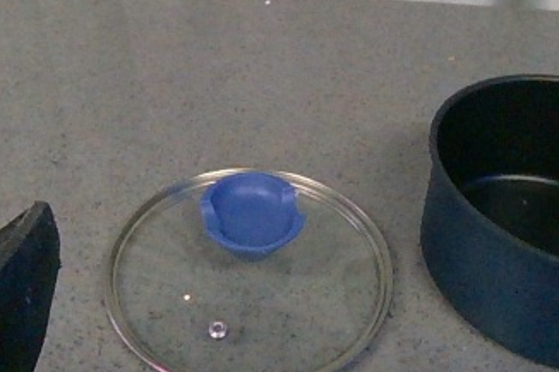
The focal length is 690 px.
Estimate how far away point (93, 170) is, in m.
0.490
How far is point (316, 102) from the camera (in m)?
0.568
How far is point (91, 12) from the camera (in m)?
0.703
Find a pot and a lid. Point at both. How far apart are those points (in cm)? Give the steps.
Pot: at (540, 158), depth: about 46.8 cm
Lid: at (227, 318), depth: about 38.0 cm
Offset in the image plane: about 22.5 cm
Depth offset = 46.8 - 38.0 = 8.8 cm
Distance = sqrt(offset in the image plane^2 + depth offset^2) = sqrt(22.5^2 + 8.8^2) = 24.2 cm
